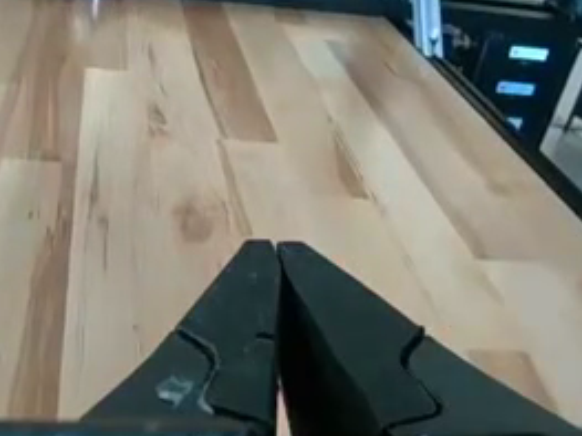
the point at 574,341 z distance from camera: 14.7in
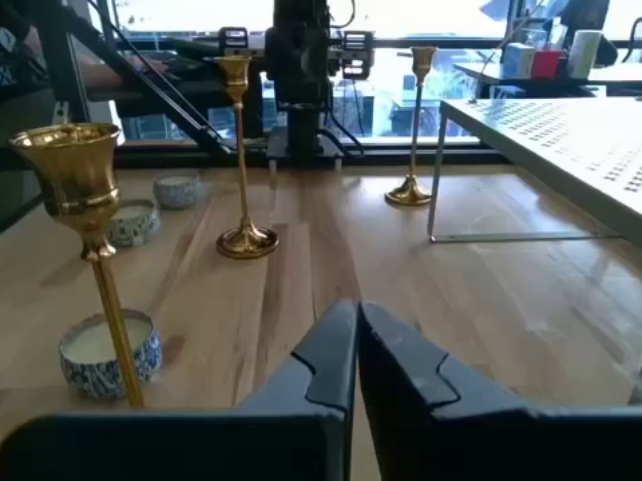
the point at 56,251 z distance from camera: 18.3in
